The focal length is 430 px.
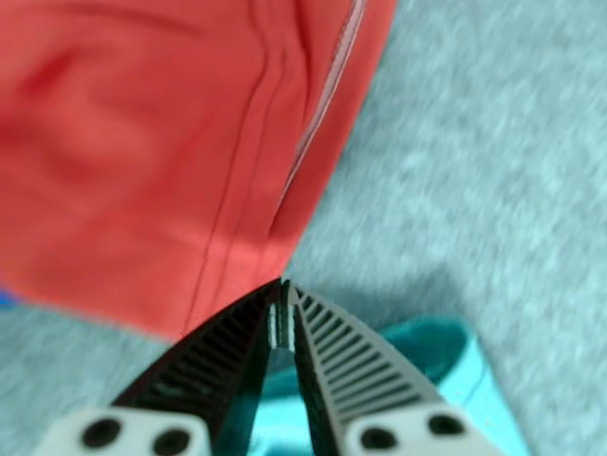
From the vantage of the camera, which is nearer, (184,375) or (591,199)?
(184,375)

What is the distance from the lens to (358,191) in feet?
0.486

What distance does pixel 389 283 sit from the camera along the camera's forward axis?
0.512ft

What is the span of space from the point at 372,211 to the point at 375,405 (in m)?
0.080

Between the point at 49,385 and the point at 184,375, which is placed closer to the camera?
the point at 184,375

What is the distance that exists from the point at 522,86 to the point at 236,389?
5.24 inches

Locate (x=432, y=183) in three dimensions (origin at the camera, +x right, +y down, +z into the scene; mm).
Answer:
(47, -14, 151)

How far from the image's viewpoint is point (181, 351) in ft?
0.315

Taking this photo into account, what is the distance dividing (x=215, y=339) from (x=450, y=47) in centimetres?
11.6

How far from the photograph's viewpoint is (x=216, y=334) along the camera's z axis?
4.02 inches

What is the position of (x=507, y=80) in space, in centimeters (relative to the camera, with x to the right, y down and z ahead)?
(7.1, -4.8, 14.5)

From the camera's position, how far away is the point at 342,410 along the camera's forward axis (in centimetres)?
8.0

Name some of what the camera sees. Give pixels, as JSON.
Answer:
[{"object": "red shirt", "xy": [142, 142]}]

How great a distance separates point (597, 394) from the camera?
173 mm

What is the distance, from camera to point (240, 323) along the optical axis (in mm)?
109

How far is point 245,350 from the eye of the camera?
99 mm

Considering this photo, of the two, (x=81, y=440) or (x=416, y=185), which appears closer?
(x=81, y=440)

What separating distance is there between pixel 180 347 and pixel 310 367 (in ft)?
0.097
